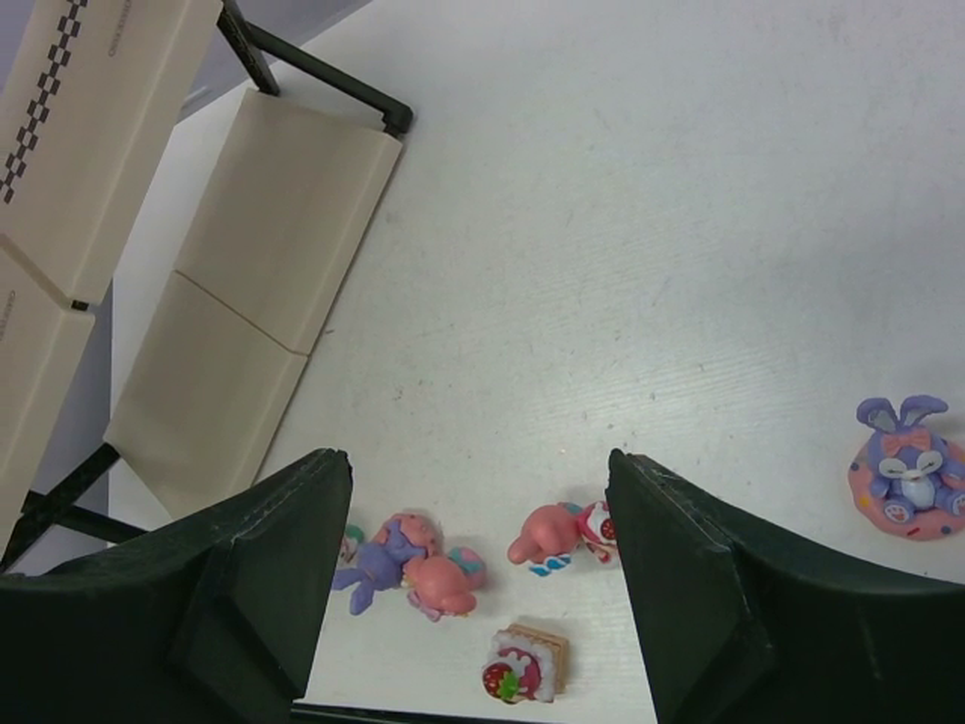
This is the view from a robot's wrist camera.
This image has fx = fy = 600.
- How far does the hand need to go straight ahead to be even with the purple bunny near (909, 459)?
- 3.0 inches
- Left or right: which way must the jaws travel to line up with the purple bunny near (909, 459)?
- Right
